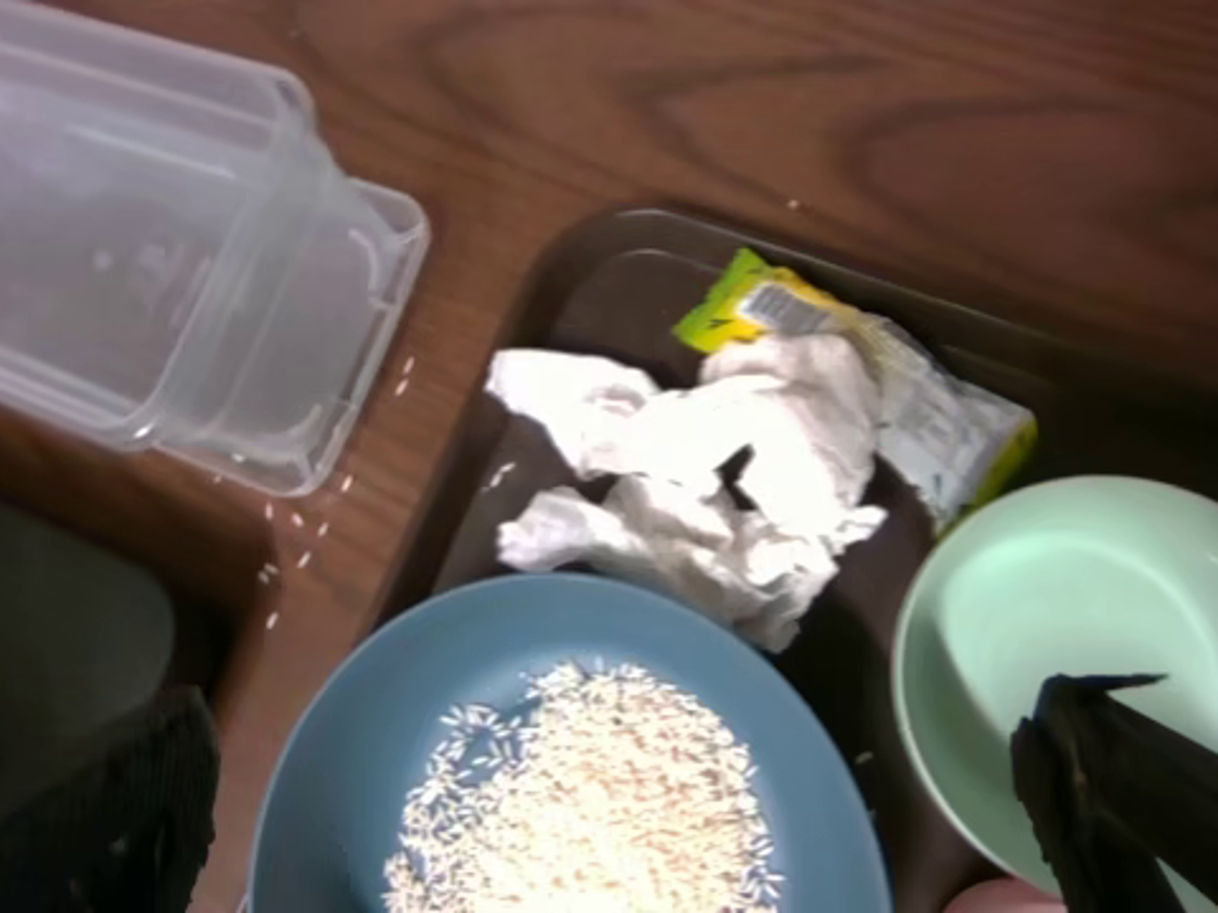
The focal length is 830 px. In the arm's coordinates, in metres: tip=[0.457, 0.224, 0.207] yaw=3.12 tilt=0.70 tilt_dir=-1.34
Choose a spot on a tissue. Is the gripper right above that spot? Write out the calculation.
Tissue: pixel (688, 470)
Going straight down, the gripper lands at: (724, 691)
Offset right in the image ~ -0.010 m
Offset up in the image ~ 0.074 m
Image right, in the arm's axes = (cos(yaw), sin(yaw)) = (cos(3.12), sin(3.12)) = (-1.000, 0.022)
Image up, in the arm's axes = (-sin(yaw), cos(yaw)) = (-0.022, -1.000)
Move = offset right * image right + offset up * image up = -0.010 * (-1.000, 0.022) + 0.074 * (-0.022, -1.000) = (0.008, -0.074) m
Target = tip + move = (0.457, 0.224) + (0.008, -0.074) = (0.465, 0.150) m
Length of the move = sqrt(0.008**2 + (-0.074)**2) = 0.074 m
Lined up (within 0.02 m)? 0.074 >= 0.02, so no
